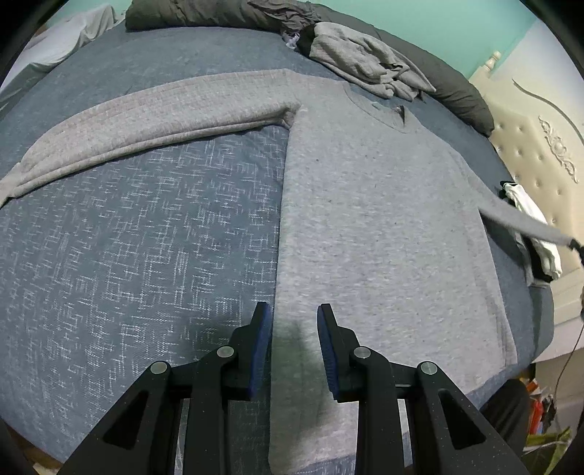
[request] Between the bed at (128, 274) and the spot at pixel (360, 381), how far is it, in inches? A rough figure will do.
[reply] 7
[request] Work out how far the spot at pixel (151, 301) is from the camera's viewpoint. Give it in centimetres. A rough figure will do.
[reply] 15
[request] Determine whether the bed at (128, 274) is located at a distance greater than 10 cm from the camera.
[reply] yes
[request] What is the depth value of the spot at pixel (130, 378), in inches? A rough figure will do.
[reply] 5
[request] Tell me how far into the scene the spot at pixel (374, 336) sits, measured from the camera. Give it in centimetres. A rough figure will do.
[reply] 20
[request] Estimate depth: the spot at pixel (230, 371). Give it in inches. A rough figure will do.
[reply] 3
